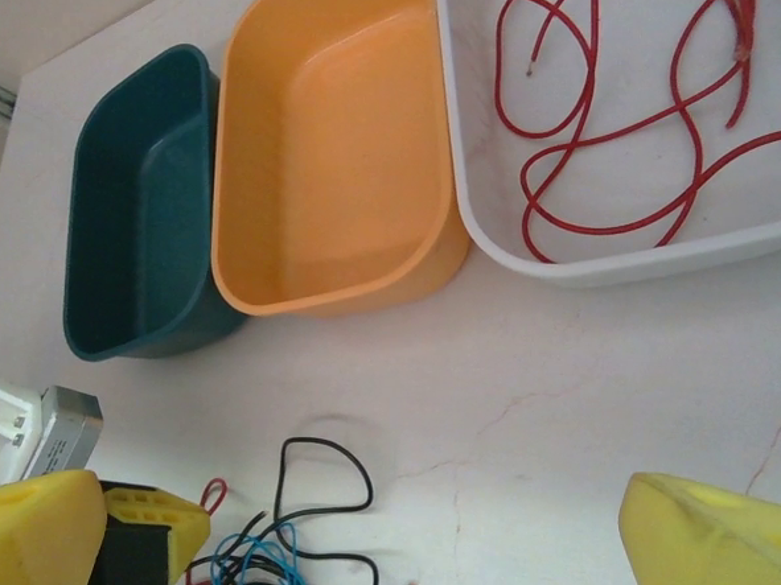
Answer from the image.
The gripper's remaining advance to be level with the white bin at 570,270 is 13.2 cm.
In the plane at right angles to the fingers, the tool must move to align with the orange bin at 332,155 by 2.2 cm to the left and 0.4 cm up.
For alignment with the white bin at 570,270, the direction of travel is right.
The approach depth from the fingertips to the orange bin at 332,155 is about 32.5 cm.
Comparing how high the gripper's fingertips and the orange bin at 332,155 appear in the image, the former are lower.
